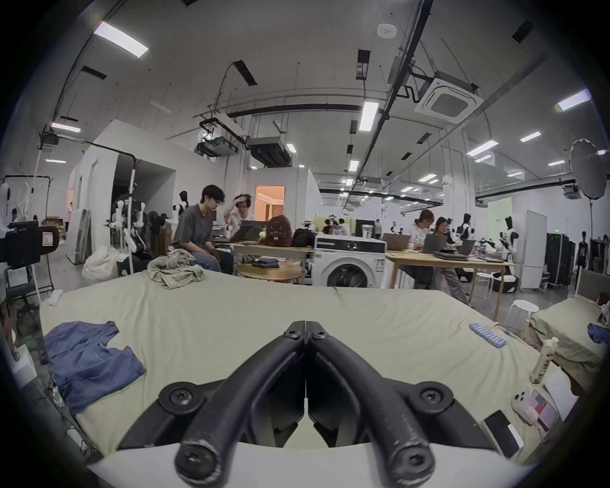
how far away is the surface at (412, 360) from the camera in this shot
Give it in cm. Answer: That's 38.0 cm.
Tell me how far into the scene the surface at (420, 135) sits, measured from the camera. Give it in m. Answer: It's about 5.657 m away.
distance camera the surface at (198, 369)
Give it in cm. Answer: I'd estimate 31.2 cm.
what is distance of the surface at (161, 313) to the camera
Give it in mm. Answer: Somewhere near 500 mm.
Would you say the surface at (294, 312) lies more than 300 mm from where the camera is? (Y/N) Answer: Y
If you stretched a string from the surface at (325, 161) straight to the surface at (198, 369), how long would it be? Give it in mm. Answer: I'd say 8719 mm.
